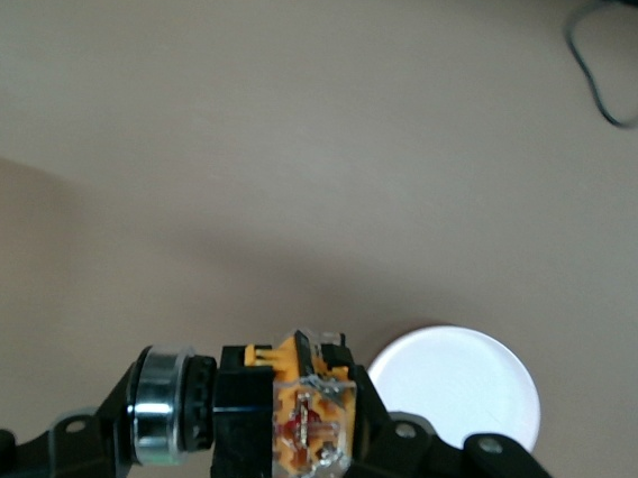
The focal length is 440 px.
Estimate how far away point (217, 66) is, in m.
0.50
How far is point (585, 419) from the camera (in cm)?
46.5
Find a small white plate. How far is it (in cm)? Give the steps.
Position in the image: (452, 375)
Edges: (390, 345), (538, 429)
Size in the image = √((538 - 390)² + (429 - 345)²) = 170 px
Actual size ≈ 17.6 cm
Distance = focal length × actual size / size in the image = 440 × 17.6 / 170 = 45.6 cm
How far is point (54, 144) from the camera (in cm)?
52.3
